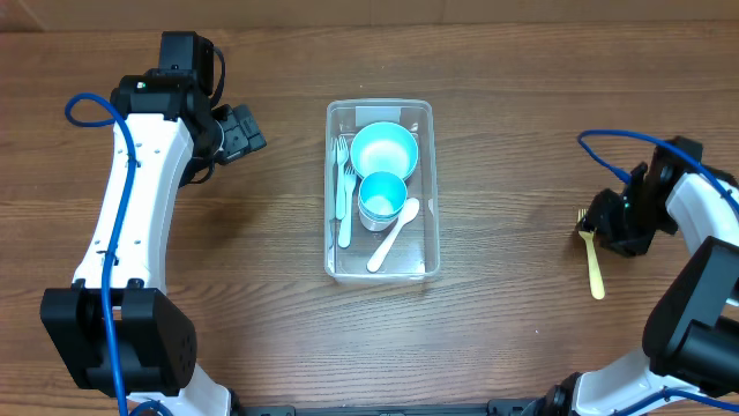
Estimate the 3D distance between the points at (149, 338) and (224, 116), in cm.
36.4
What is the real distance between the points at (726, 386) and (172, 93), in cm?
58.9
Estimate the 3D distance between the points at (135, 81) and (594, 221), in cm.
65.6
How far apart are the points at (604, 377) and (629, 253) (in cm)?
26.5
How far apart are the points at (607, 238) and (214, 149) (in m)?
0.595
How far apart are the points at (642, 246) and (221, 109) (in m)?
0.655
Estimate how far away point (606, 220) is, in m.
0.809
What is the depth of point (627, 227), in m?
0.771
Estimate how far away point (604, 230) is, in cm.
80.3
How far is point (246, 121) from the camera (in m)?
0.730
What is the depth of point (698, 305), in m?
0.465
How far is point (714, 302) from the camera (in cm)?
46.3
